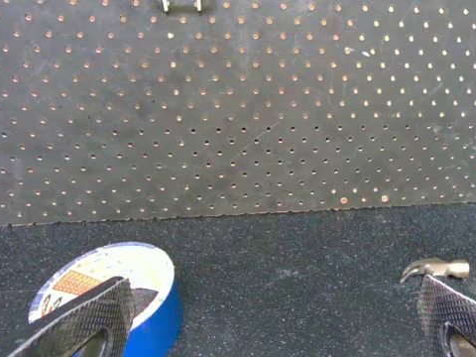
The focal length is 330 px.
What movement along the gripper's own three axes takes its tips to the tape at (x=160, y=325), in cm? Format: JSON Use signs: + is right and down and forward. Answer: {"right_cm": -8.1, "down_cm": 11.8, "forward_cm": 7.3}
